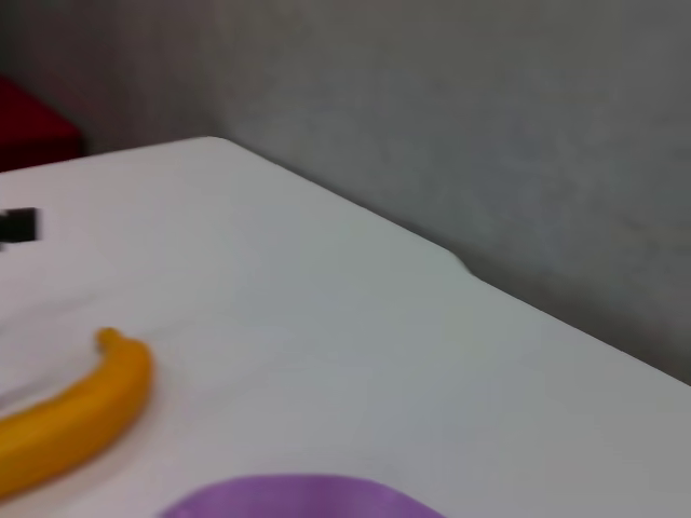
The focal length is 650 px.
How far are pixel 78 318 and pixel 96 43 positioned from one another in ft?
2.464

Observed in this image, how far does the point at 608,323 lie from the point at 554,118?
194mm

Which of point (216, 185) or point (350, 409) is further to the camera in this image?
point (216, 185)

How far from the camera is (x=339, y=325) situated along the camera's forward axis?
1.798 feet

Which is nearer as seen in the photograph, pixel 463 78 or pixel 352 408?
pixel 352 408

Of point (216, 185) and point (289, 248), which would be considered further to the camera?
point (216, 185)

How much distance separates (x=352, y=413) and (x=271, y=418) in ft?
0.185

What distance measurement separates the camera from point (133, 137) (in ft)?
3.603

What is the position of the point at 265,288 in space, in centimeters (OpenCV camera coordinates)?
(-7.8, 2.5, 58.3)

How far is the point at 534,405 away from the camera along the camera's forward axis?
0.493 metres

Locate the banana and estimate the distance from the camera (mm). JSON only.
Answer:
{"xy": [76, 414], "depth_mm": 380}

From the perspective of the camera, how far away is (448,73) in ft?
2.122

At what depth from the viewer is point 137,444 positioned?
0.404 m

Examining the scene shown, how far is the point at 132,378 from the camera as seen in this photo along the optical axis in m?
0.418

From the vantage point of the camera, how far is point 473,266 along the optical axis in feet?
2.293

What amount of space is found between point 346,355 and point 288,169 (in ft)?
1.341

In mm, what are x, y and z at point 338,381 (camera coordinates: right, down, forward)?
(-10, 90, 483)

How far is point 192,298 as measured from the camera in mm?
552
